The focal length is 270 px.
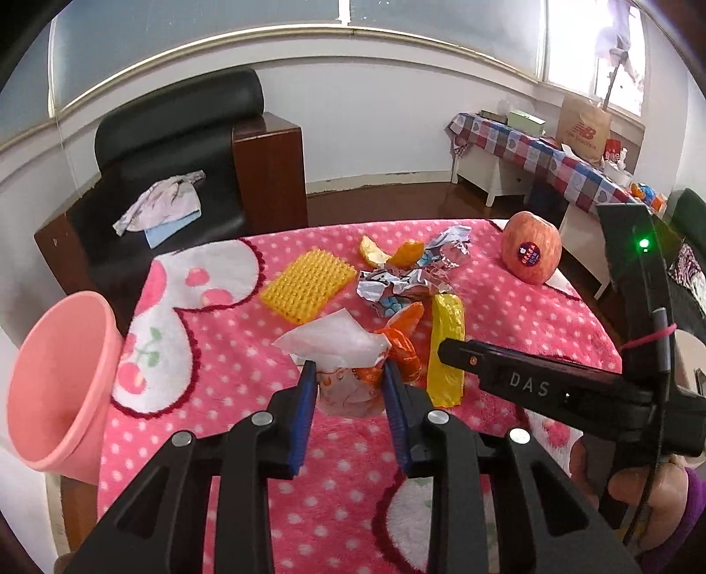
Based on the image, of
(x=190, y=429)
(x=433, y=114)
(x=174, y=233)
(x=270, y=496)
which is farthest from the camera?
(x=433, y=114)

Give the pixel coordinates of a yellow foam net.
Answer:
(309,285)

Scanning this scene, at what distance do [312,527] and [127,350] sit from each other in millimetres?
220

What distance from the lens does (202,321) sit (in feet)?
0.750

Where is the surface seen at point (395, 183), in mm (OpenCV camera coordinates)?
(288, -756, 1650)

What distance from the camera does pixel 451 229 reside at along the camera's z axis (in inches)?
10.81

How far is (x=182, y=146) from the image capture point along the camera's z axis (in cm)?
82.8

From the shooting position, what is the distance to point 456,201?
1544 millimetres

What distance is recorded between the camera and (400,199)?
4.917 ft

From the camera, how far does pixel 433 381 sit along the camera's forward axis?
0.180 metres

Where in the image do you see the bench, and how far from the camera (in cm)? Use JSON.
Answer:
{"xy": [230, 336], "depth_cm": 21.9}

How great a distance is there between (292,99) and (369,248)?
127.3 centimetres

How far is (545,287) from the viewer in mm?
263

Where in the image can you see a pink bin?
(58, 380)

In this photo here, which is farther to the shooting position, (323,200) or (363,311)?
(323,200)

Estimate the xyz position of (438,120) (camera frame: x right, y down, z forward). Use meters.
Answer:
(0.558, -1.137, 1.393)

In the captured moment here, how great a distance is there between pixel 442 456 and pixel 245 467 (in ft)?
0.175

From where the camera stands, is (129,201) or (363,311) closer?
(363,311)

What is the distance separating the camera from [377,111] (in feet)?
4.124

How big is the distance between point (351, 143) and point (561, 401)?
1.586m
